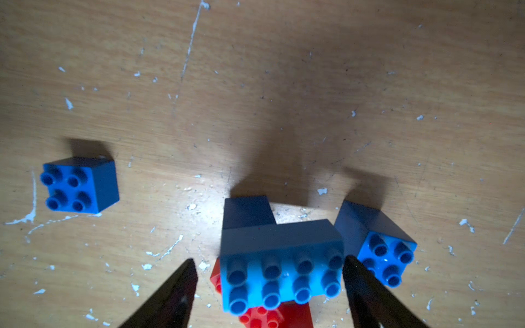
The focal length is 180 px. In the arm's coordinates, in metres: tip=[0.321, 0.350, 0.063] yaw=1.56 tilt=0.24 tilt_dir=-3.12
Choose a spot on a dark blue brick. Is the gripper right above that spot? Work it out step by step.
Dark blue brick: pixel (245, 211)
Spot straight below the gripper: (266, 267)
Gap right in the image ≈ -0.014 m
Gap up in the image ≈ 0.016 m
Image right, in the arm's axes = (cos(yaw), sin(yaw)) = (cos(1.56), sin(1.56)) = (0.011, 1.000)
Image up, in the arm's axes = (-sin(yaw), cos(yaw)) = (-1.000, 0.011)
Move = gap right · image right + gap up · image up = -0.014 · (0.011, 1.000) + 0.016 · (-1.000, 0.011) = (-0.016, -0.014) m
Target = tip + move = (0.321, 0.350) + (-0.016, -0.014) = (0.305, 0.336) m
Length of the move = √((-0.016)² + (-0.014)²) = 0.021 m
Lined up (within 0.02 m)? 0.021 ≥ 0.02, so no
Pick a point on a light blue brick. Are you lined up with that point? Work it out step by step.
Light blue brick: pixel (281, 272)
Spot straight below the gripper: (266, 267)
Gap right in the image ≈ 0.006 m
Gap up in the image ≈ 0.013 m (as if seen from straight overhead; perspective puts the point's pixel below the landing spot)
Image right, in the arm's axes = (cos(yaw), sin(yaw)) = (cos(1.56), sin(1.56)) = (0.011, 1.000)
Image up, in the arm's axes = (-sin(yaw), cos(yaw)) = (-1.000, 0.011)
Move = gap right · image right + gap up · image up = 0.006 · (0.011, 1.000) + 0.013 · (-1.000, 0.011) = (-0.013, 0.006) m
Target = tip + move = (0.321, 0.350) + (-0.013, 0.006) = (0.308, 0.356) m
Length of the move = √((-0.013)² + 0.006²) = 0.014 m
Lined up (within 0.02 m)? 0.014 < 0.02, so yes
